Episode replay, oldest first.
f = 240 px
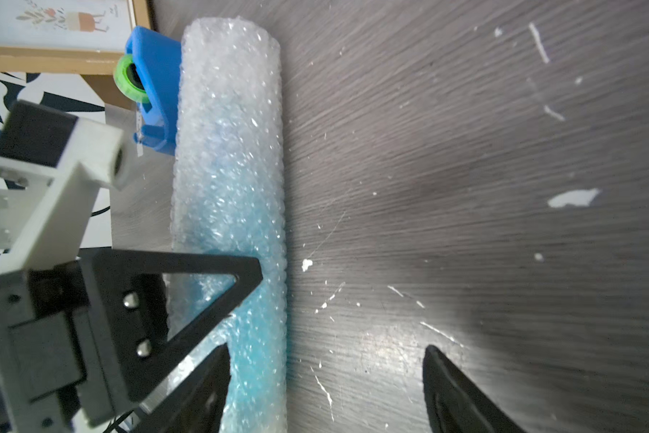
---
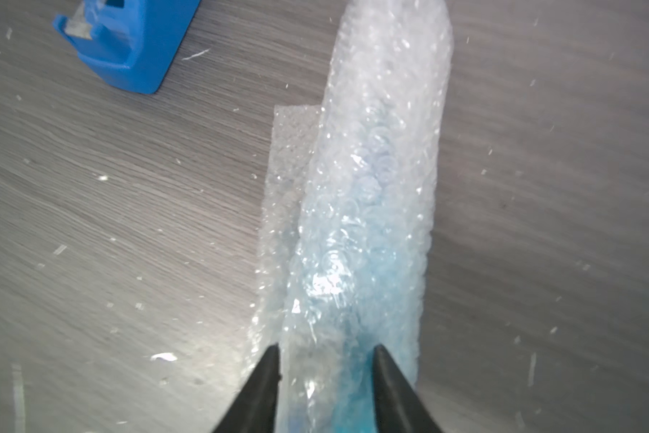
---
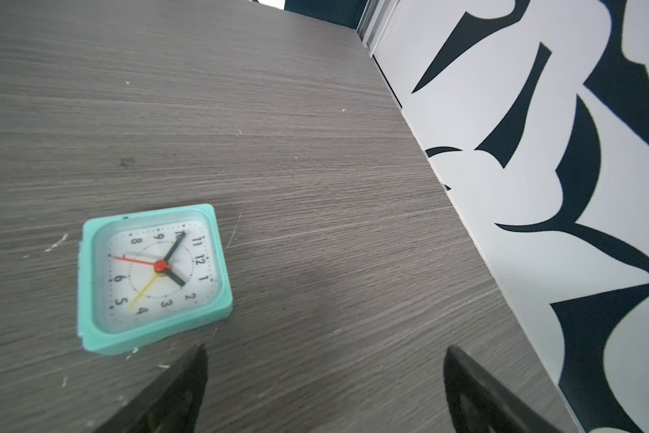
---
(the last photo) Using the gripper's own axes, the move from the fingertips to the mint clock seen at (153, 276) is 91 mm left, 9 mm up and 33 mm forward.
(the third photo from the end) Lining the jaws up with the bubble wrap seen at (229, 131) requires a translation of 68 mm left and 65 mm up.
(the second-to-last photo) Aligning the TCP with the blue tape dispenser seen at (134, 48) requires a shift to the left.
